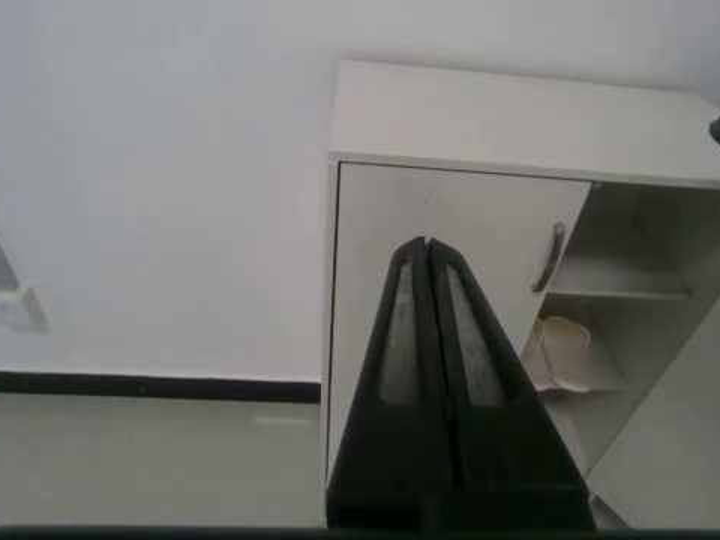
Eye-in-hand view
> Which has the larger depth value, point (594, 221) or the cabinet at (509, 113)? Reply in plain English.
Measured from the camera, the farther of point (594, 221) and the cabinet at (509, 113) is point (594, 221).
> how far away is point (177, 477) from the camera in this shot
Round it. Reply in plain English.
From the lens, point (177, 477) is about 98 centimetres away.
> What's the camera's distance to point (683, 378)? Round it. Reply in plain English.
The camera is separated from point (683, 378) by 66 centimetres.
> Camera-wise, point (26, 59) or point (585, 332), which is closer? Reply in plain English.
Between point (26, 59) and point (585, 332), the lens is nearest to point (26, 59).
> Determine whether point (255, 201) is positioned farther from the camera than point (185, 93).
Yes
